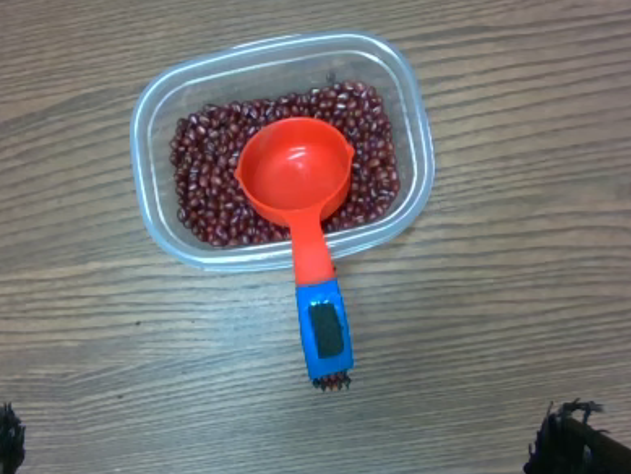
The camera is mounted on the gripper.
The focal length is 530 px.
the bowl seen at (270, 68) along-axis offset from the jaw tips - 237mm
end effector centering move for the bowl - left 8mm; up 39mm
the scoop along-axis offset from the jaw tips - 243mm
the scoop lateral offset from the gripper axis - right 8mm
